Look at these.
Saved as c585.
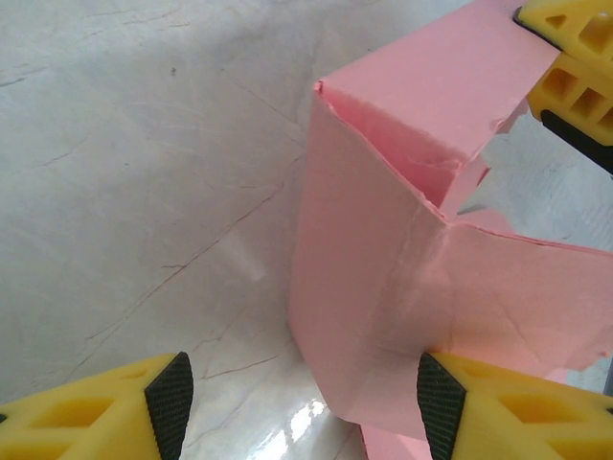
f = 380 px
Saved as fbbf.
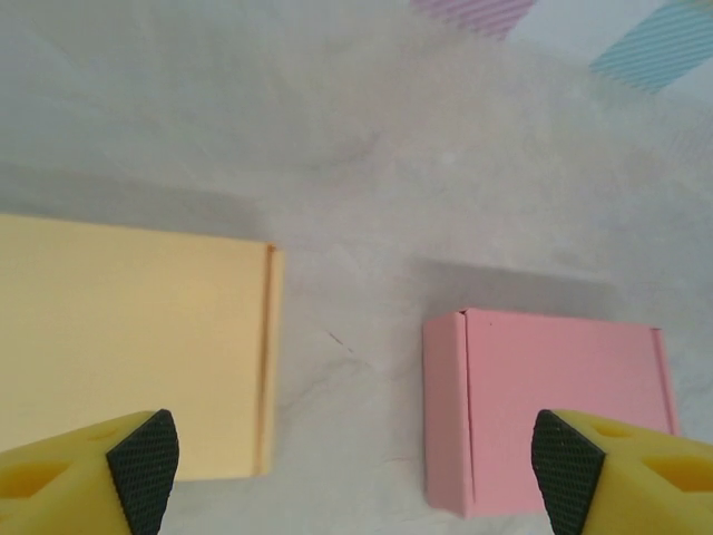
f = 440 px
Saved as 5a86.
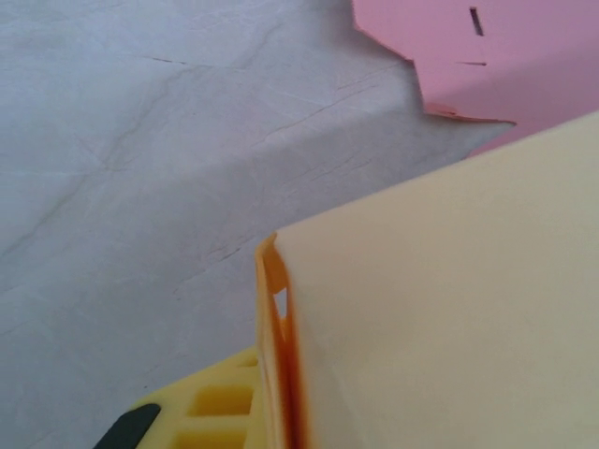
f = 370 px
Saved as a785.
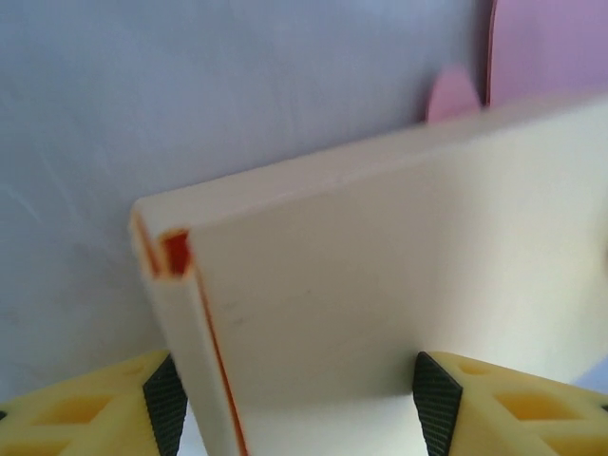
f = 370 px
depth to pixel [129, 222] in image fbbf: 22.7 centimeters
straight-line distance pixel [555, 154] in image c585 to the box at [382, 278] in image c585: 41.1 centimeters
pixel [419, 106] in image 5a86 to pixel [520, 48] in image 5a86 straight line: 7.7 centimeters
